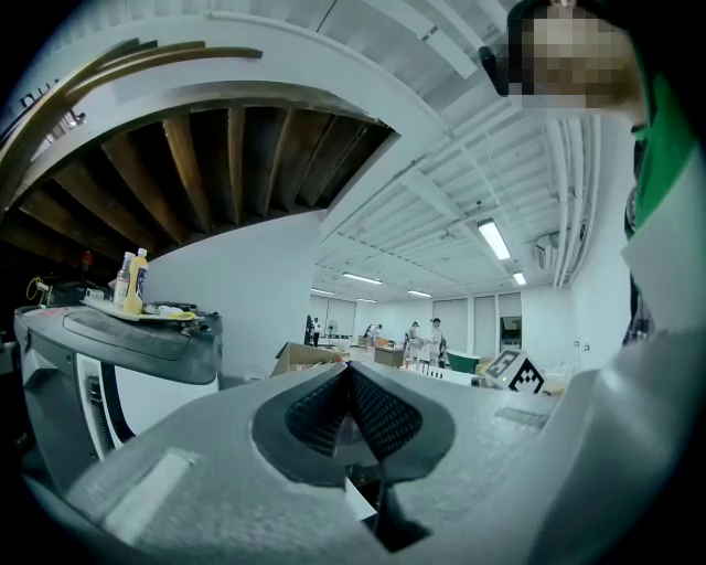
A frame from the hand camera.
How far from pixel (217,254) is pixel (223,272)? Use centimetres.
18
Give the depth of pixel (223,272) relative to the camera. Use centimetres.
134
Estimate depth: pixel (217,254). Use centimetres.
132
Check: pixel (223,351) nearer than 200 cm to camera? Return a boolean.
true
